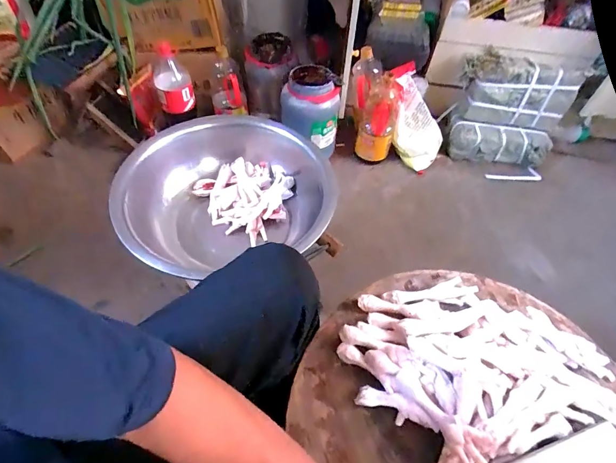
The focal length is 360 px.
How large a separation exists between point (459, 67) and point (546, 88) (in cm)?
25.6

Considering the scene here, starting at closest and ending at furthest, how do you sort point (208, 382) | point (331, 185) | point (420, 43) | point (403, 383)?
1. point (208, 382)
2. point (403, 383)
3. point (331, 185)
4. point (420, 43)

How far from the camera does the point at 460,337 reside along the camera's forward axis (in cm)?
48.7

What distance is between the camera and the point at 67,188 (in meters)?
1.138

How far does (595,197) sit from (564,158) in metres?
0.175

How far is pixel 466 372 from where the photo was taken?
1.448 ft

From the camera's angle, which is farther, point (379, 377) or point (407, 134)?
point (407, 134)

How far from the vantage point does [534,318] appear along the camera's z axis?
19.95 inches

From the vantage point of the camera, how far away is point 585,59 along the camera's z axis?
109.0 cm

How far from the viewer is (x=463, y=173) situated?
3.746 ft

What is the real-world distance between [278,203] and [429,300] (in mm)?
314

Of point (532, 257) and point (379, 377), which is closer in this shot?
point (379, 377)

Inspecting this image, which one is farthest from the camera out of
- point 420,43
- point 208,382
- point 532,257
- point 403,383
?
point 420,43

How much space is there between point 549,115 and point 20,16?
5.046 ft

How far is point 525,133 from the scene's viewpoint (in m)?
1.144

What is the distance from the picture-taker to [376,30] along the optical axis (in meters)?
1.089

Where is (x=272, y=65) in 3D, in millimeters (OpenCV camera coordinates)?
(-115, -533, 1140)

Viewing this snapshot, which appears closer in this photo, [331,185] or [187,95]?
[331,185]

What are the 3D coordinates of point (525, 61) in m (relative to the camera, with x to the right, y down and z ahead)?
(0.663, -0.517, 1.091)

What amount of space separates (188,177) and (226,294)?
34.6 cm

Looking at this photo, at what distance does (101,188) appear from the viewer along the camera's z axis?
116.0 centimetres

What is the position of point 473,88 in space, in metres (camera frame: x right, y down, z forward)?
(0.524, -0.452, 1.134)

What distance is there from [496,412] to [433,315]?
0.132 metres
